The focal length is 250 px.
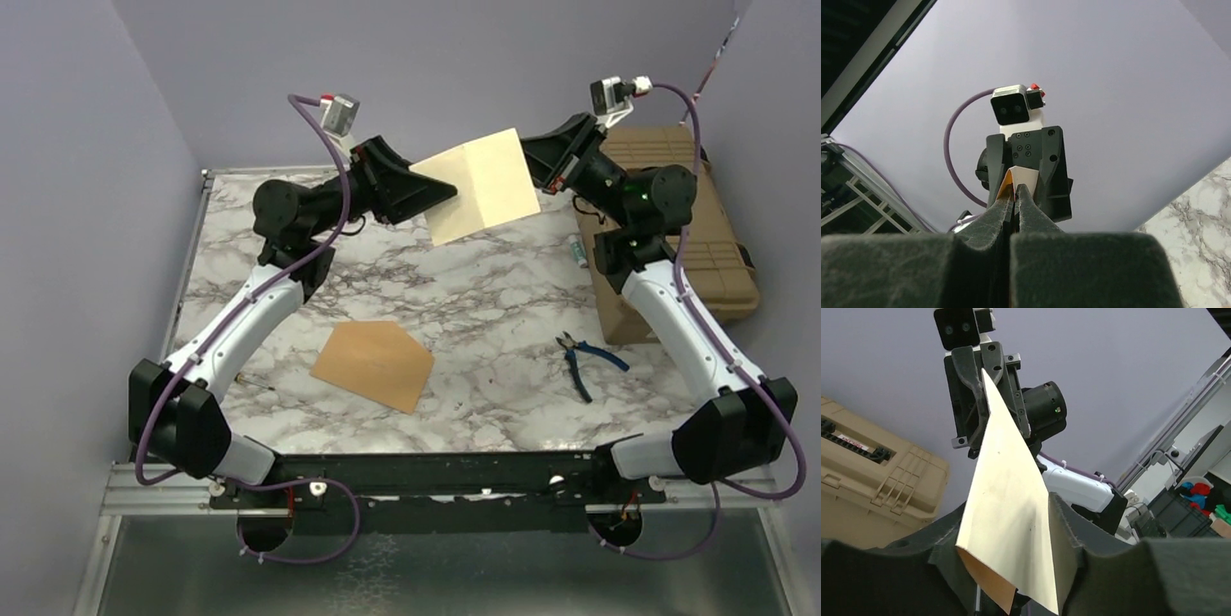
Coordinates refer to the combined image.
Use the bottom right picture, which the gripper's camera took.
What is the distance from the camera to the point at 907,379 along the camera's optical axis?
25.34 inches

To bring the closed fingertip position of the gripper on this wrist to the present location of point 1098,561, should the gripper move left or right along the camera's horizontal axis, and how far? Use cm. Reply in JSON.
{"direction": "right", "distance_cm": 1.9}

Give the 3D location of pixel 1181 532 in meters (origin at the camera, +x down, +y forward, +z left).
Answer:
(0.637, 2.341, -1.448)

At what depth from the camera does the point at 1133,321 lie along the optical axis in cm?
63.6

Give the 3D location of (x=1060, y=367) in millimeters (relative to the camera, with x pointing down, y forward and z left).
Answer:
(-260, 671, -88)

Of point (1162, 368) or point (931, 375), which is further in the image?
point (1162, 368)

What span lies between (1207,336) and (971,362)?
29.12 inches

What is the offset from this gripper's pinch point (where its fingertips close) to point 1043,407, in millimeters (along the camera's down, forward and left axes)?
(-95, 184, -27)

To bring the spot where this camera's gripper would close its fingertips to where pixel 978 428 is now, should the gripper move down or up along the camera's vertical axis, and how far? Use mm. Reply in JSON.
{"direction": "up", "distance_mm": 47}

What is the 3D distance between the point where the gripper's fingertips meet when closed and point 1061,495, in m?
0.303

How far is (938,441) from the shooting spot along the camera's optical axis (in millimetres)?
727

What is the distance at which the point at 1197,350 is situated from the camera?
690mm

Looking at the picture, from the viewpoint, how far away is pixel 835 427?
543 millimetres

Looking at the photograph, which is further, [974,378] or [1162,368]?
[1162,368]

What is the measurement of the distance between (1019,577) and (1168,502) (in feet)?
9.612

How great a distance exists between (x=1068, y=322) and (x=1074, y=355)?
0.264 ft

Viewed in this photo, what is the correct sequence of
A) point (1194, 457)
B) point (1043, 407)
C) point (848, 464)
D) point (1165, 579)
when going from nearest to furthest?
1. point (1165, 579)
2. point (1043, 407)
3. point (848, 464)
4. point (1194, 457)

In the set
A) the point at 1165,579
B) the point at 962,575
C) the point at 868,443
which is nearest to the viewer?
the point at 1165,579

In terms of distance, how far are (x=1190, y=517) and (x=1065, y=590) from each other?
275.1 centimetres

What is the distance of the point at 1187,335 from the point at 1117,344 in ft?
0.642

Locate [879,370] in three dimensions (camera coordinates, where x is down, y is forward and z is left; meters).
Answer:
(-0.239, 0.626, 0.374)

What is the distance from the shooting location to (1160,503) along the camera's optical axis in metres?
2.704

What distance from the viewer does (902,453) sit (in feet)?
1.960

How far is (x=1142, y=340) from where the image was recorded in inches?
26.04

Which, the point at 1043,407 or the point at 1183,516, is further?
the point at 1183,516

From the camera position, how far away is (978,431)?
0.205 m

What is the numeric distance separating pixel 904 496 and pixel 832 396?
0.375m
